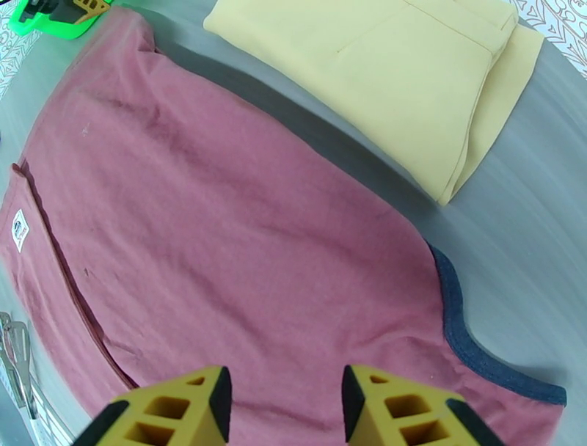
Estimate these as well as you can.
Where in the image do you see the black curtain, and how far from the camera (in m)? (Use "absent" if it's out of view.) absent
How far into the scene is the point at (x=454, y=240), counting from the camera (m)? Tell me briefly. Approximately 0.186 m.
Where in the image do you see the maroon fabric, and how far from the camera (in m)? (Use "absent" if it's out of view.) (x=221, y=243), 0.212 m
Measure how far the point at (x=114, y=349) and the tan cloth @ (x=397, y=81) are from each other. Answer in m. Tell me briefly. (Use "absent" if it's out of view.) Around 0.301 m.
Say how far the point at (x=414, y=133) is from the point at (x=510, y=305). Answer in m. Tell me briefly. Around 0.140 m.
